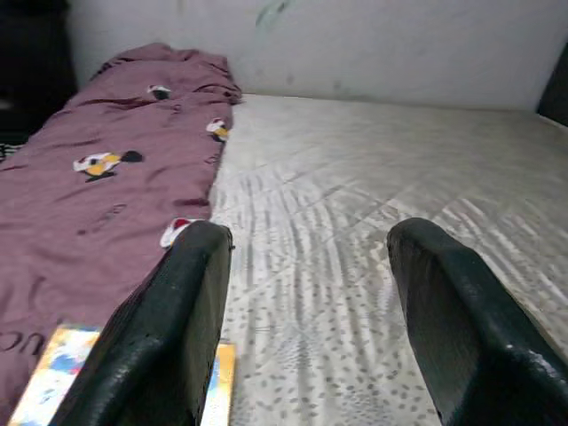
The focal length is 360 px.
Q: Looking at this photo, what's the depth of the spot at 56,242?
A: Its depth is about 52.5 cm.
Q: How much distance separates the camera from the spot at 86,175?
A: Estimated at 71.4 cm.
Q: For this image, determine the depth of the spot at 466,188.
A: The spot at 466,188 sits about 82.8 cm away.
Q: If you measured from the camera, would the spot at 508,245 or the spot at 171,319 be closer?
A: The spot at 171,319 is nearer the lens.
